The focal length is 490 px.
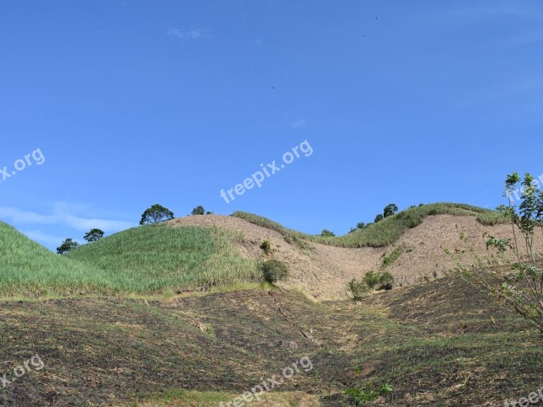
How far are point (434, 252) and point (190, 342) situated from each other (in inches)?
1170

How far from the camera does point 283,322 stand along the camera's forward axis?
77.5 ft

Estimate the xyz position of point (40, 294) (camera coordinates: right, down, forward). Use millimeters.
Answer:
(-9951, 3929, 21228)

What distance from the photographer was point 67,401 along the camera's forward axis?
10999 millimetres

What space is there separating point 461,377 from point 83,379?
950cm

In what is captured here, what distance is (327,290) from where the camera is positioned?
115ft

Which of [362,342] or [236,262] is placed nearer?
[362,342]

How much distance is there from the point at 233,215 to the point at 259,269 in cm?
1865

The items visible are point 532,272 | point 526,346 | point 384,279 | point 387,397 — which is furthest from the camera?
point 384,279

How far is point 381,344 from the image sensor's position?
19.0 meters

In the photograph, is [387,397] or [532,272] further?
[387,397]

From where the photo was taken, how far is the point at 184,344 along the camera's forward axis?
17608mm

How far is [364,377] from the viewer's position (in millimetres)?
14653

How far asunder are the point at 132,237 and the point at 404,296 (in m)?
23.6

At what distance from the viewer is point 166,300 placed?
25766mm

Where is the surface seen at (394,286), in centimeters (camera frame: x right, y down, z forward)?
(940, 634, 3687)

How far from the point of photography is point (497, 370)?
1208cm

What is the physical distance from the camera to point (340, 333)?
22.6 m

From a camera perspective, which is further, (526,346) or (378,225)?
(378,225)

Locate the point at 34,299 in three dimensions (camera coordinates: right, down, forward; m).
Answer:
(-9.50, 3.86, 19.78)

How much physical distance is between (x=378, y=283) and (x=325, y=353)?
739 inches

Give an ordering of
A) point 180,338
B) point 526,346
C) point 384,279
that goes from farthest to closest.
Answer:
point 384,279 → point 180,338 → point 526,346

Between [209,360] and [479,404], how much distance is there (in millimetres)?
9015
